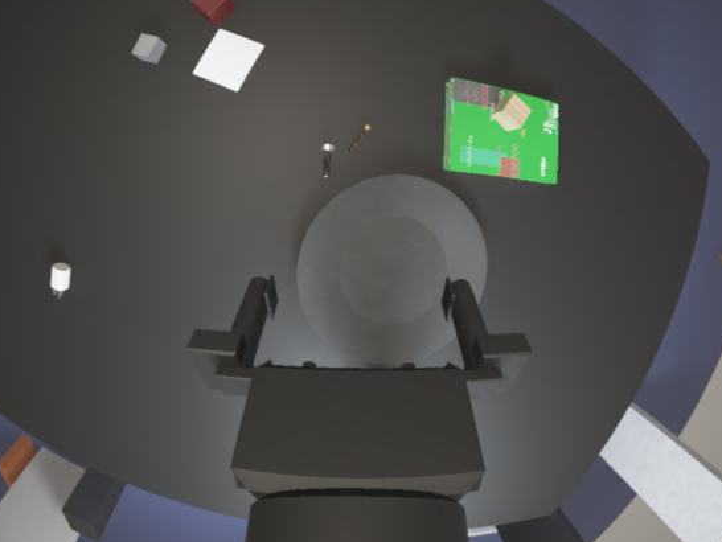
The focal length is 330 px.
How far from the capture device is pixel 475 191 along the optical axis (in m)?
0.435

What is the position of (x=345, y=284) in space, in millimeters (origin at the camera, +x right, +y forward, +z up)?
(-20, 439, -18)

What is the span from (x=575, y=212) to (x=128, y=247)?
26.97 inches

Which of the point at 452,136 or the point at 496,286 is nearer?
the point at 452,136

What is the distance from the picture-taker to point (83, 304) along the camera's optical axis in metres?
0.395

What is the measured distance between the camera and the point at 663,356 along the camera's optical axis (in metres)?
1.687

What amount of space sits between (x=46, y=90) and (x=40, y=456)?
87.28 inches

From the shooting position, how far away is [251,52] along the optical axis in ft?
1.135

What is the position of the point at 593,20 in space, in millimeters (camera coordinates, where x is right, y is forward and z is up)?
(1159, 1039, 1235)

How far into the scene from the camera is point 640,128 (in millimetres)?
448

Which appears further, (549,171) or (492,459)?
(492,459)

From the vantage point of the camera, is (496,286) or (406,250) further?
(496,286)

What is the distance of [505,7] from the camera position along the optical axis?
1.203 ft

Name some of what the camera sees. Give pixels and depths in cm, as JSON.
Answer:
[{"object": "cube", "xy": [214, 4], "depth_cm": 29.0}, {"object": "block", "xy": [511, 113], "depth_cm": 36.1}, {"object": "book", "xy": [492, 140], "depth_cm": 40.0}, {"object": "tile", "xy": [228, 60], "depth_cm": 34.4}, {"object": "plate", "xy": [388, 267], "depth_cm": 44.1}, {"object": "bolt", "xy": [359, 138], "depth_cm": 39.0}]

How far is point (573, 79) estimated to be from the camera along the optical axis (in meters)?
0.409

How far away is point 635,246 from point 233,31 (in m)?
0.781

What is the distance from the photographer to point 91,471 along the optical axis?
107.4cm

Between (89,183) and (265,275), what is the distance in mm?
300
